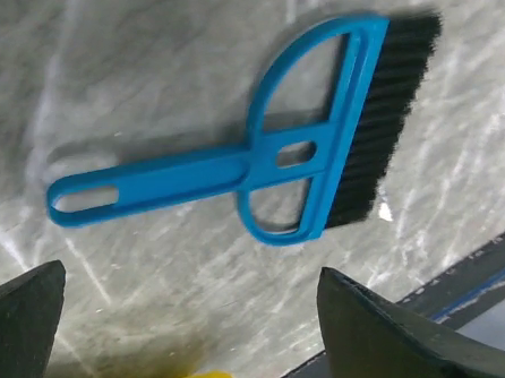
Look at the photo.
Advance the TCP 20 centimetres along its approach direction: would it remain short of the blue brush at column 388, row 50?
(A) No
(B) Yes
Answer: A
is it lined up with the blue brush at column 388, row 50 within 4 centimetres or not
(A) No
(B) Yes
Answer: A
